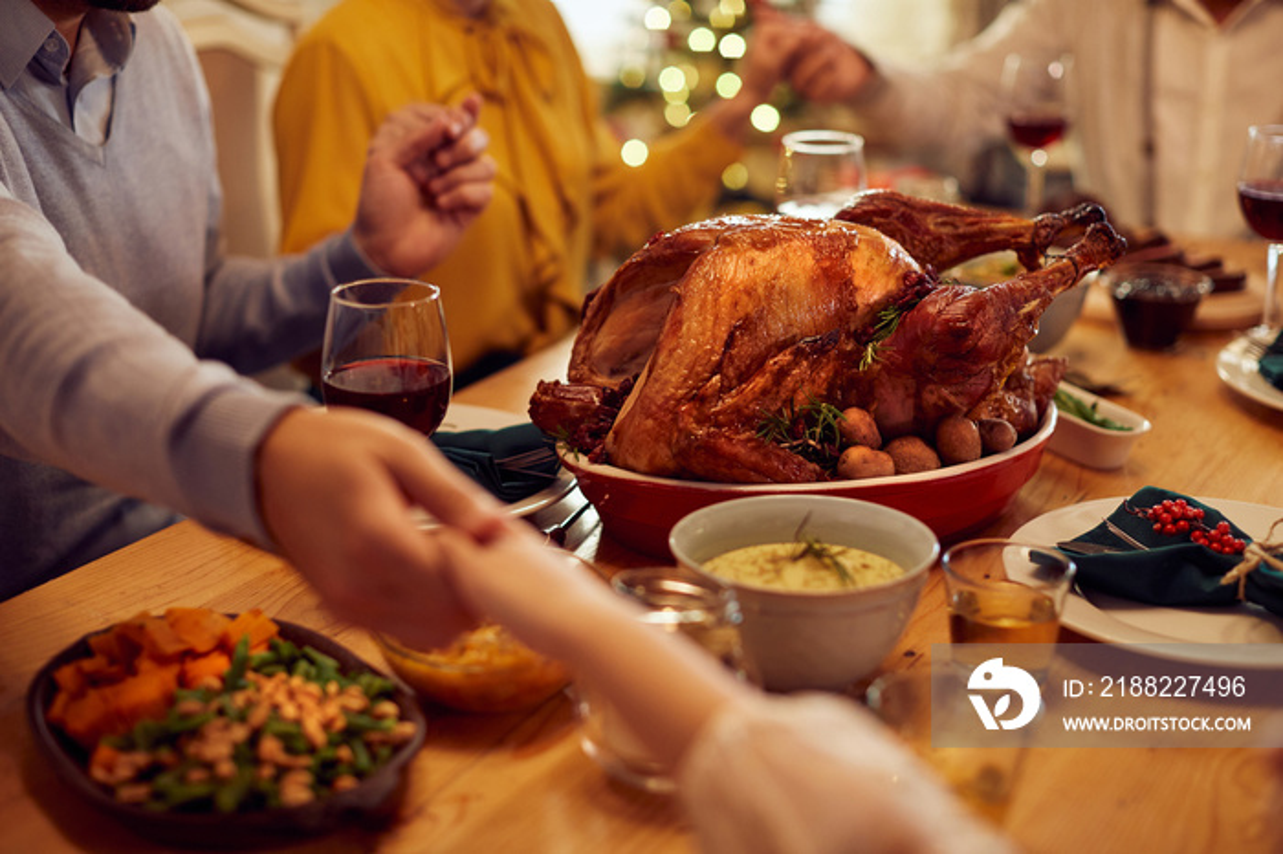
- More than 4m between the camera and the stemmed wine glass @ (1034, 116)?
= no
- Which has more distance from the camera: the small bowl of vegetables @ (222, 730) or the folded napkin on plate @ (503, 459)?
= folded napkin on plate
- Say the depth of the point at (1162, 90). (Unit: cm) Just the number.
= 264
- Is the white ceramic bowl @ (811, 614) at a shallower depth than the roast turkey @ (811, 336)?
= yes
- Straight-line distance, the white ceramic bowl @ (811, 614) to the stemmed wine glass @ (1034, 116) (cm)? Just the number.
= 117
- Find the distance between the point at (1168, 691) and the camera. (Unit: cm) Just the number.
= 104
